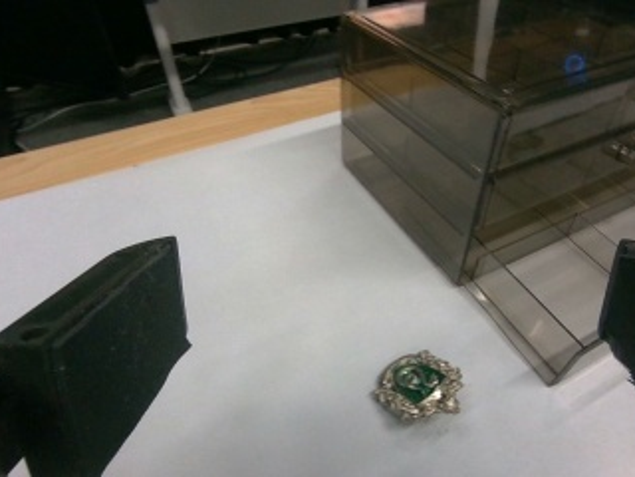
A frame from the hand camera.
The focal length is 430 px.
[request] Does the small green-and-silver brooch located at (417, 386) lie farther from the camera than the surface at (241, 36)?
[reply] No
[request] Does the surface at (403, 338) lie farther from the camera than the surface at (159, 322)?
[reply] Yes
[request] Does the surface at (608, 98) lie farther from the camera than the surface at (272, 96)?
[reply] No
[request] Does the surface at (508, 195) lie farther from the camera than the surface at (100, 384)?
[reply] Yes
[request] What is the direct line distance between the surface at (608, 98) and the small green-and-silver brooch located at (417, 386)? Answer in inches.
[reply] About 6 inches, straight-line.
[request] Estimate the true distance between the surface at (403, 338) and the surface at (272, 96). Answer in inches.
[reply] approx 12 inches
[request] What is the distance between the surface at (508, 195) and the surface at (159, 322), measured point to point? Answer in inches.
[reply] Around 7 inches.
